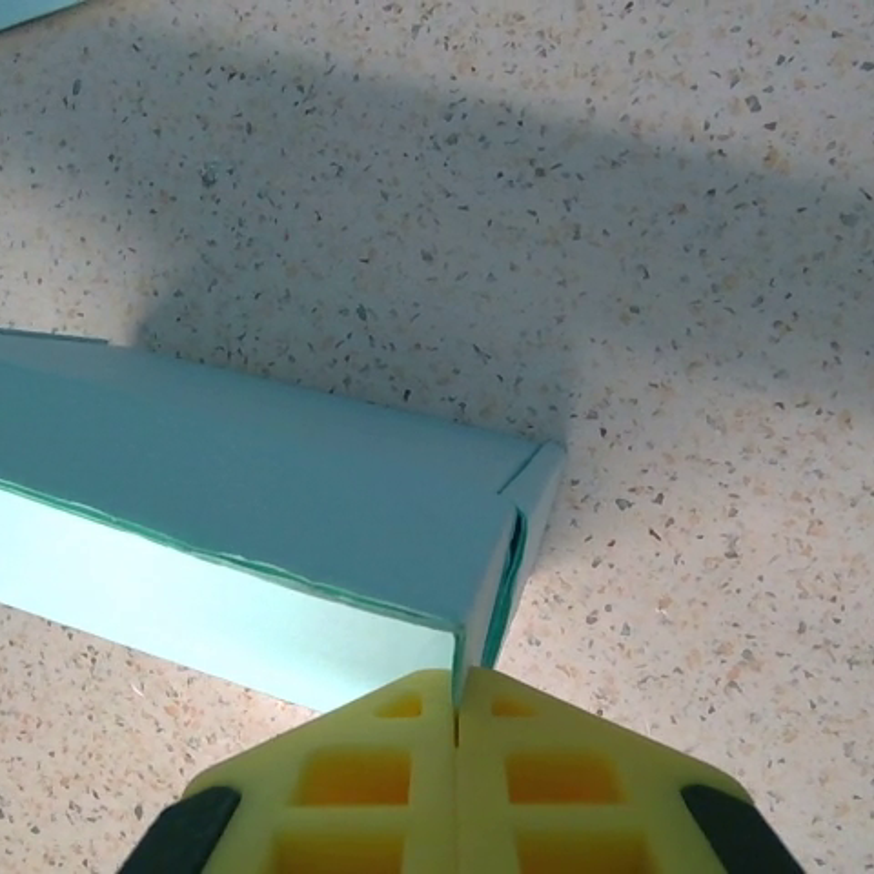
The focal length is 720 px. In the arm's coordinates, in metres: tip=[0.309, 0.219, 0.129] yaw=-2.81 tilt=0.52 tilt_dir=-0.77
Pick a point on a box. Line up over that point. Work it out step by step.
Box: at (226, 474)
Where the gripper would land: (559, 564)
Offset right in the image ≈ -0.040 m
Offset up in the image ≈ 0.031 m
Image right, in the arm's axes = (cos(yaw), sin(yaw)) = (cos(-2.81), sin(-2.81)) = (-0.946, -0.326)
Image up, in the arm's axes = (-sin(yaw), cos(yaw)) = (0.326, -0.946)
Move = offset right · image right + offset up · image up = -0.040 · (-0.946, -0.326) + 0.031 · (0.326, -0.946) = (0.048, -0.016) m
Target = tip + move = (0.309, 0.219) + (0.048, -0.016) = (0.357, 0.203) m
Length of the move = √(0.048² + (-0.016)²) = 0.051 m
Lined up before the move (within 0.02 m)? 0.051 ≥ 0.02, so no
